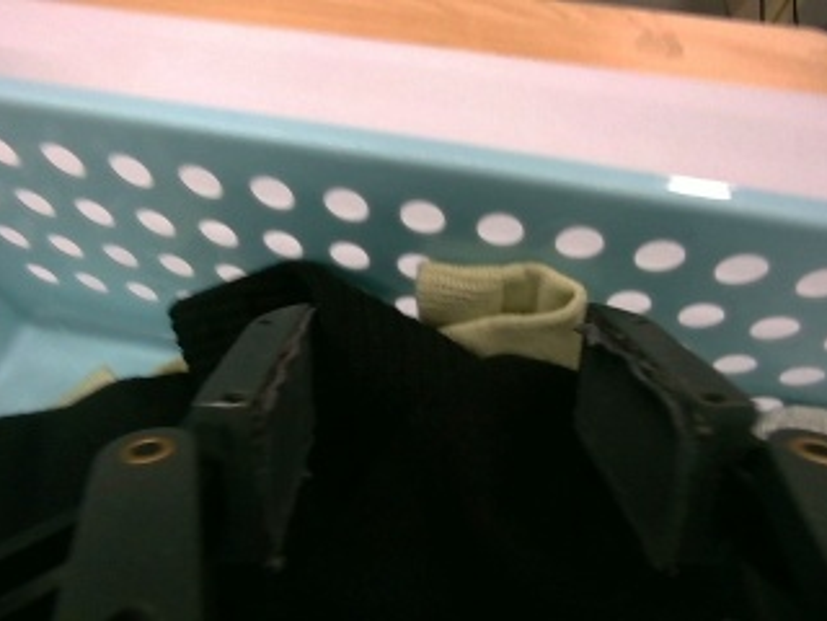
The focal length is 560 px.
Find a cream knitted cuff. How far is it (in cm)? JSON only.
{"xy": [500, 311], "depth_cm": 10.2}
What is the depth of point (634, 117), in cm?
23.0
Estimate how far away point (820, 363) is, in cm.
12.1
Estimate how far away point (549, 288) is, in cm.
9.5
